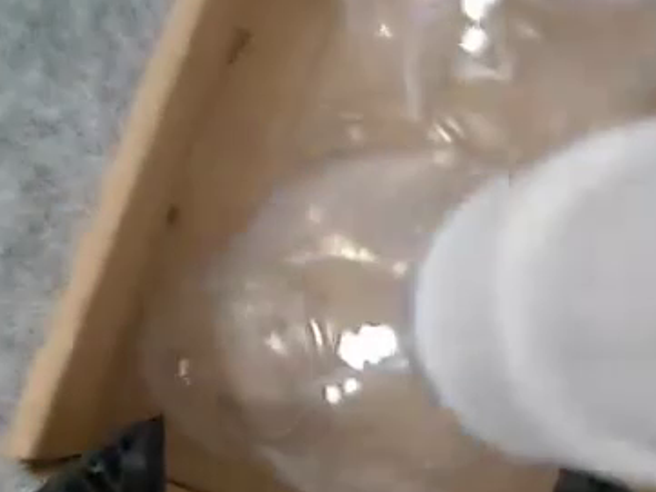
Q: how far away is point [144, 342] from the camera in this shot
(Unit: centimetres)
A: About 17.3 centimetres from the camera.
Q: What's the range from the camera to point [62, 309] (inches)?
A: The depth is 4.7 inches.
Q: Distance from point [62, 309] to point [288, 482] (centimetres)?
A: Approximately 7.2 centimetres.
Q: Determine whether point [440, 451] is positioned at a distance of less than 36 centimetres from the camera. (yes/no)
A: Yes
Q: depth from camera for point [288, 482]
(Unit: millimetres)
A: I'd estimate 171 millimetres.
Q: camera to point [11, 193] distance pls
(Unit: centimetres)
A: 17.8 centimetres.
